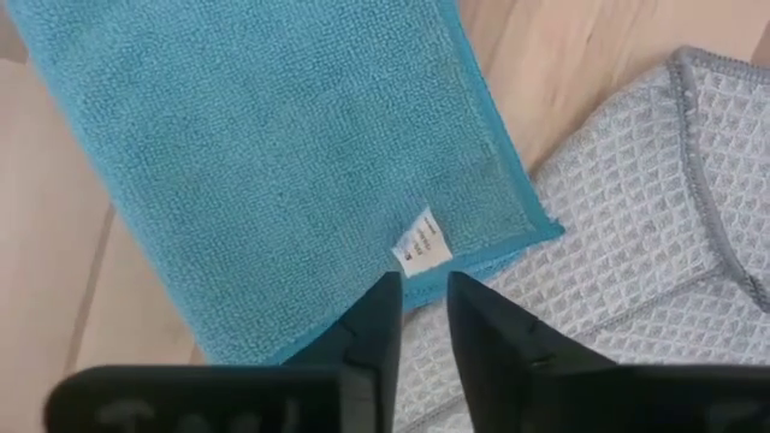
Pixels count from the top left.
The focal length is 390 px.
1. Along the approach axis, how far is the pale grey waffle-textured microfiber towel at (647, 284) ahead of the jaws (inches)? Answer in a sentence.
The approach depth from the fingertips to the pale grey waffle-textured microfiber towel at (647, 284) is about 1.9 in.
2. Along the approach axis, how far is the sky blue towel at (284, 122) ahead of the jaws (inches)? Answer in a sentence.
The approach depth from the fingertips to the sky blue towel at (284, 122) is about 2.1 in.
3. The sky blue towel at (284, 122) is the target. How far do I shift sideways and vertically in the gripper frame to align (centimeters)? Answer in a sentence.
The in-plane displacement from the gripper axis to the sky blue towel at (284, 122) amounts to 4.9 cm left and 3.8 cm up.
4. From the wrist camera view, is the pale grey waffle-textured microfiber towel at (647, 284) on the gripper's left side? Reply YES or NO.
NO
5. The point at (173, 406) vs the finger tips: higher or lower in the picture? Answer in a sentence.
The point at (173, 406) is lower in the picture.
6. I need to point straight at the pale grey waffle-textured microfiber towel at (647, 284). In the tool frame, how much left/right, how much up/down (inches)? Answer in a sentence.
In the gripper's frame, pointing the fingers straight at the pale grey waffle-textured microfiber towel at (647, 284) calls for a shift of 4.0 in right and 1.1 in down.
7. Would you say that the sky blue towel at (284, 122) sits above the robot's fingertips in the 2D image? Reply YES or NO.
YES.
